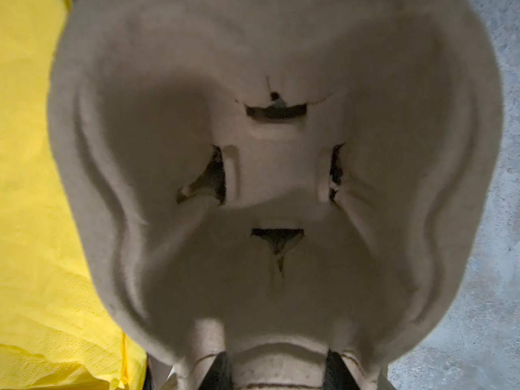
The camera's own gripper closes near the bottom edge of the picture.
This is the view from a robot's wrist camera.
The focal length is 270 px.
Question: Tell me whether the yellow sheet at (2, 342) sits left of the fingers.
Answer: yes

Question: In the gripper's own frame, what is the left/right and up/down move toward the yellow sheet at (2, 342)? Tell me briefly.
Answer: You'd move 6.2 in to the left and 1.8 in down.

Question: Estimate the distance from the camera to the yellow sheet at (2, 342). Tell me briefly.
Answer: Maybe 6.2 in.

